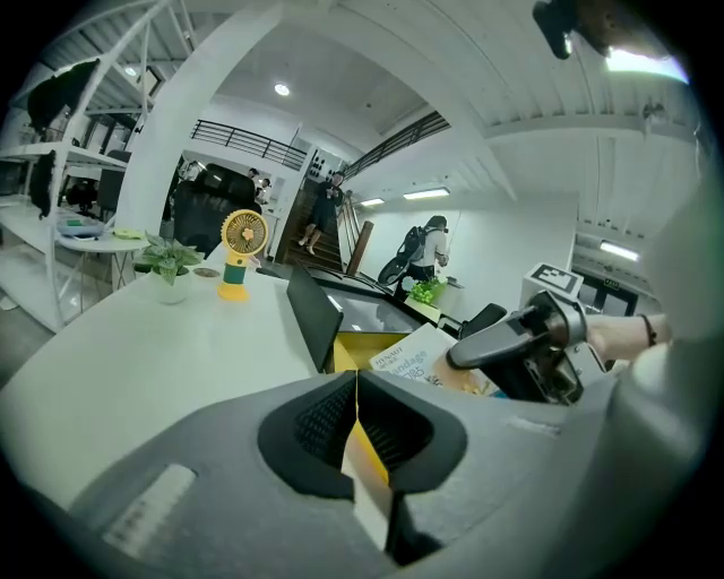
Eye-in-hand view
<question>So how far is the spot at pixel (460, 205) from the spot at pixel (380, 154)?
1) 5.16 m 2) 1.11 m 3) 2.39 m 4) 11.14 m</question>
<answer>3)</answer>
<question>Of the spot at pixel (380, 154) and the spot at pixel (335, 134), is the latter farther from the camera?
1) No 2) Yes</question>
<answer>2)</answer>
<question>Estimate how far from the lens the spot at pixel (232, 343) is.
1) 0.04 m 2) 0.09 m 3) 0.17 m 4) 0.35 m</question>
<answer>3)</answer>
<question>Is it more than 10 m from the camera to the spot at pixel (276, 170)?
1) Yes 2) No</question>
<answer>2)</answer>
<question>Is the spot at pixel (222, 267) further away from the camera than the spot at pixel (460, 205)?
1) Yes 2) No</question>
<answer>2)</answer>
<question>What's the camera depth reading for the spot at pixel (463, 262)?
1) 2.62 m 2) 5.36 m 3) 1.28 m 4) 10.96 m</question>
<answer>1)</answer>
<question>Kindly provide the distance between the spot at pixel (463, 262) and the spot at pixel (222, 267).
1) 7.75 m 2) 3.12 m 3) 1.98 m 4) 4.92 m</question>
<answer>2)</answer>
